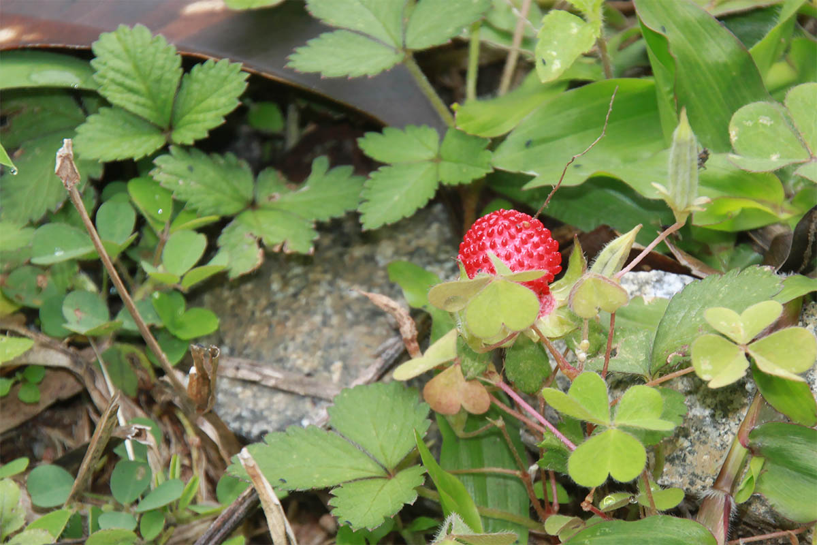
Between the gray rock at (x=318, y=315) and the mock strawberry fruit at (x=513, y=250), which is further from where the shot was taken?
The gray rock is the farther one.
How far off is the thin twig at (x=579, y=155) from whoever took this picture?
About 13.7 centimetres from the camera.
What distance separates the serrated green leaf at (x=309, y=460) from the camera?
Its depth is about 12.8 centimetres.
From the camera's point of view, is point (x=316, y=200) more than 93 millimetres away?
Yes
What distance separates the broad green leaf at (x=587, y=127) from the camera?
It's roughly 15.0 centimetres from the lens.
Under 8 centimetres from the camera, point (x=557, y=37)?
No
